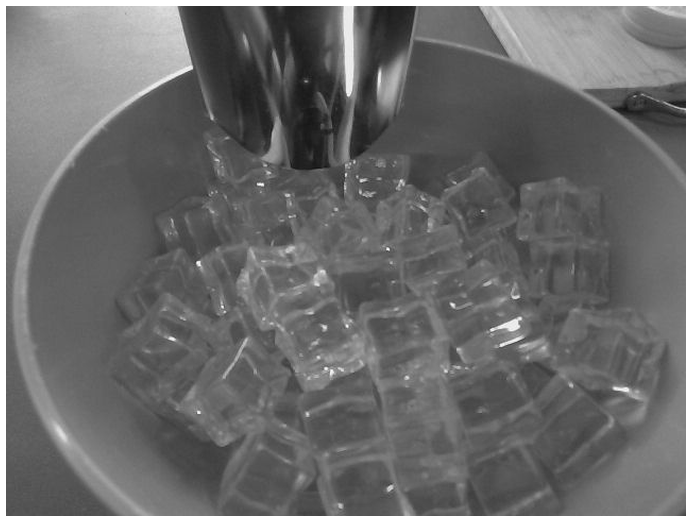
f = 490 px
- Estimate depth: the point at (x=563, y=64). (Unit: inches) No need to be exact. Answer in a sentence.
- The distance from the camera to the point at (x=563, y=64) comes out to 14 inches.
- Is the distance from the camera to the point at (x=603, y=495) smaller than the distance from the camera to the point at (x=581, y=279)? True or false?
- true
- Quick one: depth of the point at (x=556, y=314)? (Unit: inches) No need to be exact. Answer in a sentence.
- In this image, the depth of the point at (x=556, y=314) is roughly 8 inches.
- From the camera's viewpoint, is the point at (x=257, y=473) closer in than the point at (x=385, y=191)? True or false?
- true
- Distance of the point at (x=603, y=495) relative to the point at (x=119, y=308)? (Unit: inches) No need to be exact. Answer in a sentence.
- The distance separating the point at (x=119, y=308) and the point at (x=603, y=495) is roughly 7 inches.
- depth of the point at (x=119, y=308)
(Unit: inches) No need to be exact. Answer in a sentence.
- From the viewpoint of this photo, the point at (x=119, y=308) is 7 inches away.
